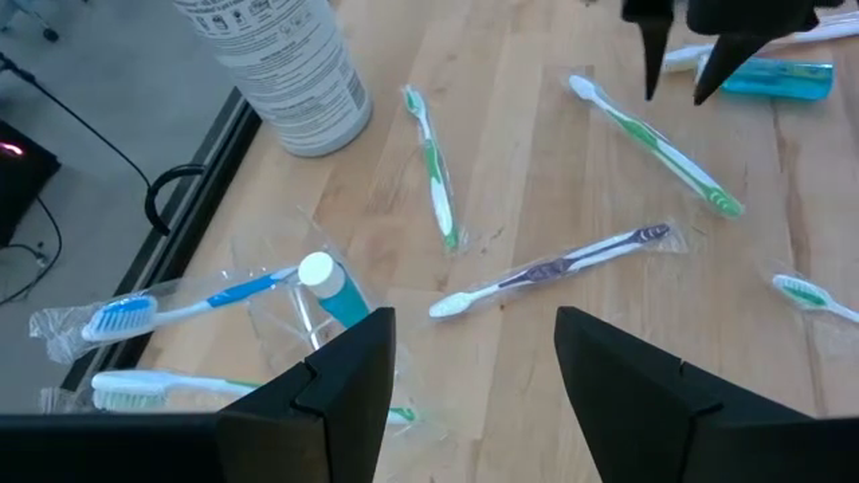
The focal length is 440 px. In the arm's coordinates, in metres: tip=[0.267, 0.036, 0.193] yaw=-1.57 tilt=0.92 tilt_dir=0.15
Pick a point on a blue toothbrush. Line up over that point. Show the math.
Blue toothbrush: pixel (236, 293)
Going straight down, the gripper lands at: (512, 437)
Gap right in the picture: about -0.152 m
Gap up in the picture: about 0.071 m
Picture right, in the arm's axes = (cos(yaw), sin(yaw)) = (cos(-1.57), sin(-1.57)) = (0.001, -1.000)
Picture up, in the arm's axes = (-sin(yaw), cos(yaw)) = (1.000, 0.001)
Move = gap right * picture right + gap up * picture up = -0.152 * (0.001, -1.000) + 0.071 * (1.000, 0.001) = (0.071, 0.152) m
Goal = tip + move = (0.267, 0.036) + (0.071, 0.152) = (0.338, 0.188) m
Distance to move = sqrt(0.071^2 + 0.152^2) = 0.168 m
Lined up before the move (within 0.02 m)? 0.168 >= 0.02, so no
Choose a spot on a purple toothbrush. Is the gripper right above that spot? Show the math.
Purple toothbrush: pixel (557, 269)
Going straight down, the gripper lands at: (512, 437)
Gap right in the picture: about 0.043 m
Gap up in the picture: about 0.109 m
Picture right, in the arm's axes = (cos(yaw), sin(yaw)) = (cos(-1.57), sin(-1.57)) = (0.001, -1.000)
Picture up, in the arm's axes = (-sin(yaw), cos(yaw)) = (1.000, 0.001)
Move = gap right * picture right + gap up * picture up = 0.043 * (0.001, -1.000) + 0.109 * (1.000, 0.001) = (0.109, -0.043) m
Goal = tip + move = (0.267, 0.036) + (0.109, -0.043) = (0.376, -0.007) m
Distance to move = sqrt(0.109^2 + (-0.043)^2) = 0.117 m
Lined up (within 0.02 m)? 0.117 >= 0.02, so no
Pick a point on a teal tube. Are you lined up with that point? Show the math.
Teal tube: pixel (333, 285)
Going straight down, the gripper lands at: (512, 437)
Gap right in the picture: about -0.094 m
Gap up in the picture: about 0.075 m
Picture right, in the arm's axes = (cos(yaw), sin(yaw)) = (cos(-1.57), sin(-1.57)) = (0.001, -1.000)
Picture up, in the arm's axes = (-sin(yaw), cos(yaw)) = (1.000, 0.001)
Move = gap right * picture right + gap up * picture up = -0.094 * (0.001, -1.000) + 0.075 * (1.000, 0.001) = (0.075, 0.094) m
Goal = tip + move = (0.267, 0.036) + (0.075, 0.094) = (0.342, 0.130) m
Distance to move = sqrt(0.075^2 + 0.094^2) = 0.120 m
Lined up (within 0.02 m)? 0.120 >= 0.02, so no
